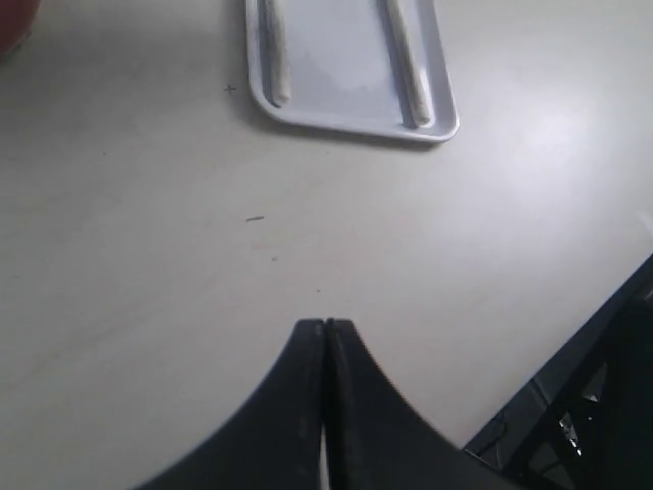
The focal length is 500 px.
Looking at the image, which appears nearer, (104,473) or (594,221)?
(104,473)

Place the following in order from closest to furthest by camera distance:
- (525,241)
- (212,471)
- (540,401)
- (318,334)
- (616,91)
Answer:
(212,471) < (318,334) < (525,241) < (540,401) < (616,91)

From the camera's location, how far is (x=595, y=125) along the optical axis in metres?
0.55

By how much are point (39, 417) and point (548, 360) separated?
36.9cm

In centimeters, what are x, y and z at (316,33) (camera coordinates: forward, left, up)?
(43.8, 0.7, 16.4)

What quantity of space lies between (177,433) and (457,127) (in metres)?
0.33

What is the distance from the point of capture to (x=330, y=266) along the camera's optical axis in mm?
369

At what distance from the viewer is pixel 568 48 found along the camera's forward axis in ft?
1.88

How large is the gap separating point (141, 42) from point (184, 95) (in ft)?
0.16

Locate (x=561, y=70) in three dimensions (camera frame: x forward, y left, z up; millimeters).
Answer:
(555, -260, 165)

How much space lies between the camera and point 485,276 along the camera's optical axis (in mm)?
422

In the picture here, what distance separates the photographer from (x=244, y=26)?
0.41 m

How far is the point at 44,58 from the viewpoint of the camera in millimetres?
339

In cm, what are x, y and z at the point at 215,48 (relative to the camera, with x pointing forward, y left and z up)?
(39.4, 8.5, 13.5)

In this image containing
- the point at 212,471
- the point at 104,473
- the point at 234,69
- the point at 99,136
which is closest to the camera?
the point at 212,471

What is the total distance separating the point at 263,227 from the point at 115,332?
0.384 feet

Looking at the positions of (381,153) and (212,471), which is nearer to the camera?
(212,471)

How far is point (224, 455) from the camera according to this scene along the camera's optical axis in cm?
6.5

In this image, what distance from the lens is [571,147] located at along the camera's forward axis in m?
0.52

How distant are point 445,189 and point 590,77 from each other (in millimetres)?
272

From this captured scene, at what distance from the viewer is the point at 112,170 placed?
332 mm

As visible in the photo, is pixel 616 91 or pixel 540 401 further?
pixel 616 91

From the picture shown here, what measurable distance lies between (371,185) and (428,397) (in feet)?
0.55
